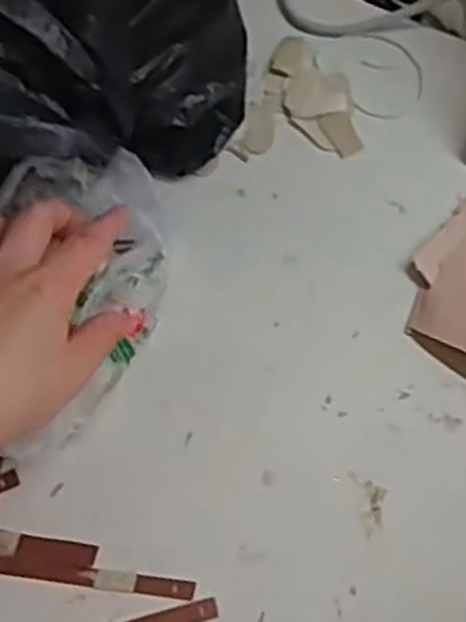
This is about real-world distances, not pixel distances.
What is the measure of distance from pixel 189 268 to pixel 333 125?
142 mm

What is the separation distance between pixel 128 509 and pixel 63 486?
0.038 m

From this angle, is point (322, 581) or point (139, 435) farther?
point (139, 435)

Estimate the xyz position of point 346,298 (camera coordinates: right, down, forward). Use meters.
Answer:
(0.065, -0.007, 0.515)

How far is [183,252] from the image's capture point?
533 mm

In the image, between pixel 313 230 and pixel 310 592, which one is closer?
pixel 310 592

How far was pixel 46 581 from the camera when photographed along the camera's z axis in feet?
1.468

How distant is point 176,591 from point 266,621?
1.89 inches

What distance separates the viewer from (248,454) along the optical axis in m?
0.474

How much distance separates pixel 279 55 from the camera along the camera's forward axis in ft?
2.012

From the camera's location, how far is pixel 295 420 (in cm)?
48.2

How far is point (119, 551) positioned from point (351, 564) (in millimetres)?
118

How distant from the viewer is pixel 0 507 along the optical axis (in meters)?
0.469

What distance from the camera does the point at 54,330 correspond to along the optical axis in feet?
1.343

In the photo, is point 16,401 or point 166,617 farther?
point 166,617

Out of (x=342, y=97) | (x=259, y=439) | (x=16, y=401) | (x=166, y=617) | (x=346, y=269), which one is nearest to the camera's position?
(x=16, y=401)

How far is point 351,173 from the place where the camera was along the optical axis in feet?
1.857

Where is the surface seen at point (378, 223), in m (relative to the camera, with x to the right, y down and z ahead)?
(0.088, -0.052, 0.542)

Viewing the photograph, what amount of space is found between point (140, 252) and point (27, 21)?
0.128 meters

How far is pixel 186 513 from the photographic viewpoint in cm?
46.0

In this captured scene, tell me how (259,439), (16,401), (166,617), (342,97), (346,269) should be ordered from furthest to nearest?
(342,97)
(346,269)
(259,439)
(166,617)
(16,401)

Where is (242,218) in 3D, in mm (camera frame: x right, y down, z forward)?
(6, -55, 549)

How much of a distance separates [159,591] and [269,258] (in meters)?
0.203
